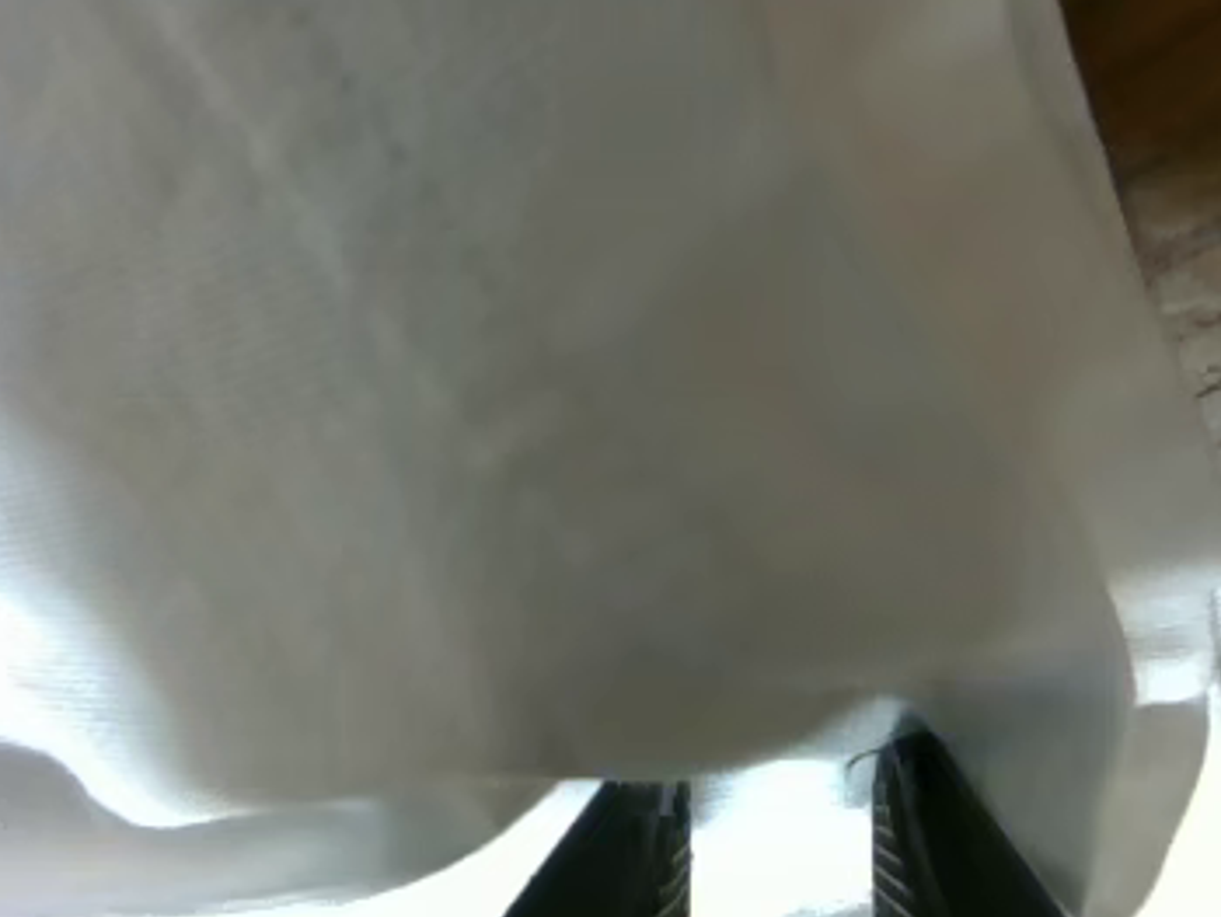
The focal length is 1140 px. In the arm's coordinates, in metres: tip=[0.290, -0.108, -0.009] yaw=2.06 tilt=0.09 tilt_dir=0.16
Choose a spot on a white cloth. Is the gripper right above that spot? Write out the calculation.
White cloth: at (427, 381)
Going straight down, the gripper lands at: (777, 793)
Offset right in the image ≈ -0.024 m
Offset up in the image ≈ 0.041 m
Image right, in the arm's axes = (cos(yaw), sin(yaw)) = (cos(2.06), sin(2.06)) = (-0.470, 0.883)
Image up, in the arm's axes = (-sin(yaw), cos(yaw)) = (-0.883, -0.470)
Move = offset right × image right + offset up × image up = -0.024 × (-0.470, 0.883) + 0.041 × (-0.883, -0.470) = (-0.025, -0.040) m
Target = tip + move = (0.290, -0.108) + (-0.025, -0.040) = (0.265, -0.148) m
Length of the move = √((-0.025)² + (-0.040)²) = 0.047 m
Lined up (within 0.02 m)? 0.047 ≥ 0.02, so no
